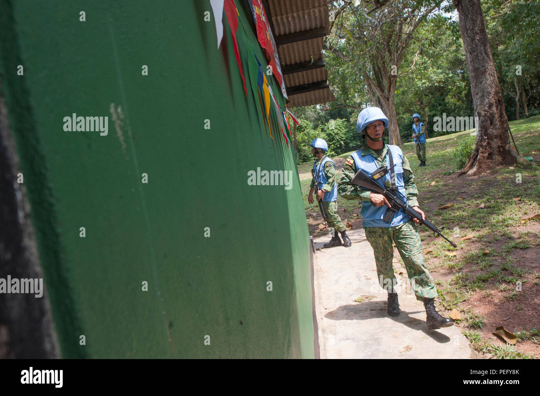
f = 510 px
The assault rifle located at (392, 198) is how far from the camera? I need it in m. Digits only.
Answer:
3.86
From this vantage point, how far off is the soldier in blue helmet located at (399, 221)? I need it in m. Digits only.
Answer:
3.87
Could you tell me how far apart the assault rifle located at (392, 198) and the soldier in blue helmet located at (399, 221) really are? I need it in m. Digits only.
Answer:
0.18
What's the spatial distance between the blue flak vest located at (379, 211) and pixel (90, 325)? I need it in m. Digits only.
Answer:
2.91
From the camera, how far is the blue flak vest located at (379, 211)? I need it in m. Digits only.
Answer:
3.92
